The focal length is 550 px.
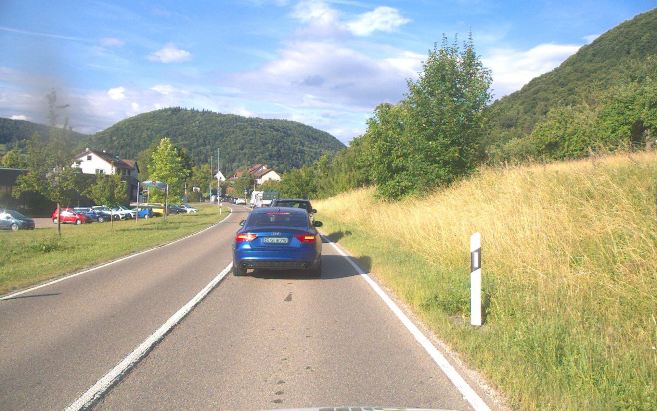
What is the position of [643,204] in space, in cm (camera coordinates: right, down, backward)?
(583, 4, -1040)

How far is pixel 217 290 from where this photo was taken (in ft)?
31.4

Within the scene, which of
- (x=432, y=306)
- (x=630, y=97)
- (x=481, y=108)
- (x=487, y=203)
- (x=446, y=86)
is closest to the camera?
(x=432, y=306)

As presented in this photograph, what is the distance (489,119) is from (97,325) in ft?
79.6

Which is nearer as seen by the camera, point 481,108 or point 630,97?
point 481,108

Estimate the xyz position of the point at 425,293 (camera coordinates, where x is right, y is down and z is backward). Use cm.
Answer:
(138, 130, -832)

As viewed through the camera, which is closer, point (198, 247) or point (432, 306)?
point (432, 306)

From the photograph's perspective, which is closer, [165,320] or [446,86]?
[165,320]

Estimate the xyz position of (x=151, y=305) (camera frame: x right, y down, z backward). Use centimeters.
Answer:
(-268, 145, -814)

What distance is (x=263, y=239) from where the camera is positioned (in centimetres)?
1020

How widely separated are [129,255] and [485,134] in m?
19.2

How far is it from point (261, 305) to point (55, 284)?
4284 millimetres

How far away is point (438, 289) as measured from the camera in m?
8.68

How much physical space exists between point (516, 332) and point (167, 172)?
54811 millimetres

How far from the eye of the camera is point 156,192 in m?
58.0

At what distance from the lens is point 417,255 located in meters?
13.6

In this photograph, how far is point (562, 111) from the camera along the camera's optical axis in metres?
49.4

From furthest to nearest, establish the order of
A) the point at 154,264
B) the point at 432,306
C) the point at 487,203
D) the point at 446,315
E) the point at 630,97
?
the point at 630,97 → the point at 487,203 → the point at 154,264 → the point at 432,306 → the point at 446,315

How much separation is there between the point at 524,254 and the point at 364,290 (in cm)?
280

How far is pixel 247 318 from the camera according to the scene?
7323mm

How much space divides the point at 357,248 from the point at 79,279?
27.9 ft

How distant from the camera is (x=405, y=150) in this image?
28581 mm

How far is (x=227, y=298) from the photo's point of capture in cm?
880
